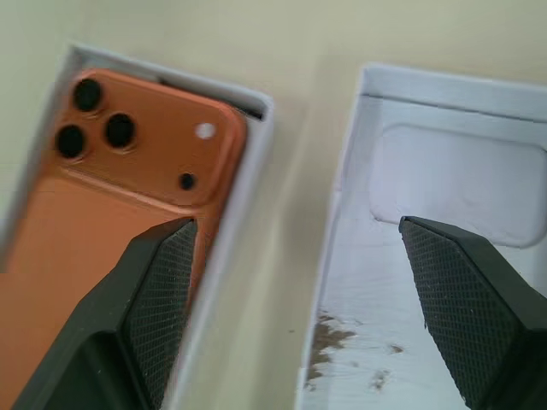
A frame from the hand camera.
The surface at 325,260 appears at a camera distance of 142 mm.
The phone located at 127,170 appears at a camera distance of 136 mm.
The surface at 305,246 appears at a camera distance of 147 mm.
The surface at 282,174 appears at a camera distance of 150 mm.
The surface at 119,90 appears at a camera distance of 138 mm.
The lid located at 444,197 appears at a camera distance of 139 mm.
